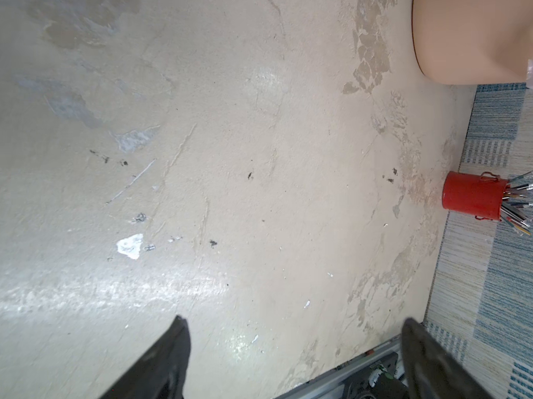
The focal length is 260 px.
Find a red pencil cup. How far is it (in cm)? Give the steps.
Pixel: (471, 194)
Opposite edges: (469, 213), (477, 175)
Size in pixels = √((477 − 469)² + (213 − 175)²) = 39 px
Real size ≈ 8.5 cm
Depth = focal length × real size ÷ size in pixels = 260 × 8.5 ÷ 39 = 56.7 cm
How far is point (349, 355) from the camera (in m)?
0.435
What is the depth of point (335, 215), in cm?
34.7
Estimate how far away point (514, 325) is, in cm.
60.3
